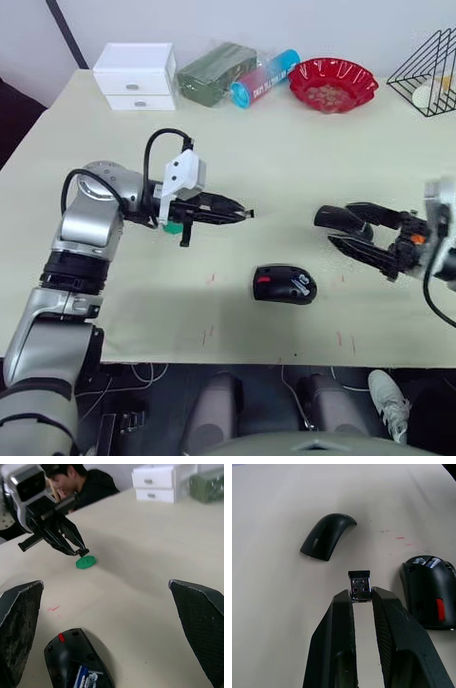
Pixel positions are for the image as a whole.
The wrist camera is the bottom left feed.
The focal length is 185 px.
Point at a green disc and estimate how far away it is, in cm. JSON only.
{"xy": [86, 562], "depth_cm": 40.9}
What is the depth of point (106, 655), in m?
0.225
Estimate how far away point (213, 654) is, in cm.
6.7
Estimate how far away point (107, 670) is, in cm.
19.4
